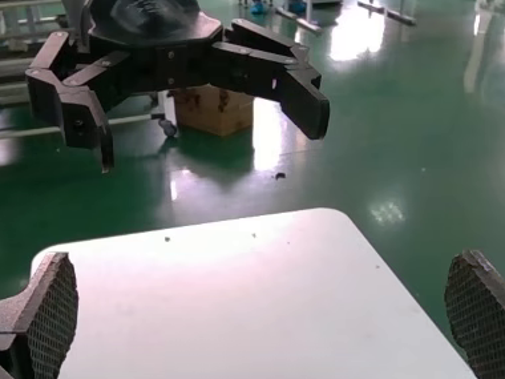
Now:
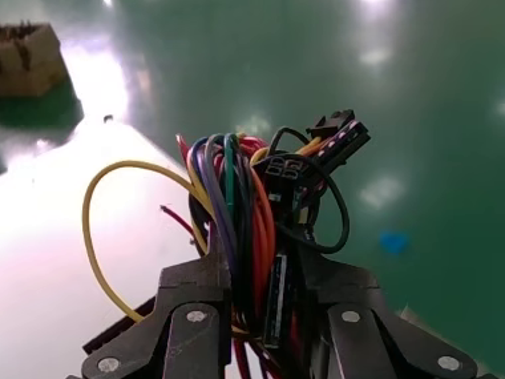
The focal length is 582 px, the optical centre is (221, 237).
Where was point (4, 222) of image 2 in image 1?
[227, 264]
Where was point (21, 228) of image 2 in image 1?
[241, 274]
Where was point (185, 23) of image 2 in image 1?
[370, 108]
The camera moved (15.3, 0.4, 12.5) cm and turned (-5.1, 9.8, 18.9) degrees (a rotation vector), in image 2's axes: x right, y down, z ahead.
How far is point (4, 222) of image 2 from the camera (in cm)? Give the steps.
In image 1: (227, 264)
Lens distortion: small
With the camera's turn undone = (227, 264) rotated by (5.1, -9.8, -18.9) degrees = (128, 226)
Disparity in x = 128 - 4 = 124 px
Pixels from centre = 128 - 221 = -93 px
Depth = (focal length * move right - pixels from centre * move ahead) / disparity = (582 * 15.3 - (-93) * 12.5) / 124 = (8904.6 - (-1162.5)) / 124 = 10067.1 / 124 = 81.2 cm
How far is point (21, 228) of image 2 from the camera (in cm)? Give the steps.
In image 1: (241, 274)
Lens distortion: small
With the camera's turn undone = (241, 274) rotated by (5.1, -9.8, -18.9) degrees = (145, 231)
Disparity in x = 145 - 21 = 124 px
Pixels from centre = 145 - 221 = -76 px
Depth = (focal length * move right - pixels from centre * move ahead) / disparity = (582 * 15.3 - (-76) * 12.5) / 124 = (8904.6 - (-950)) / 124 = 9854.6 / 124 = 79.5 cm
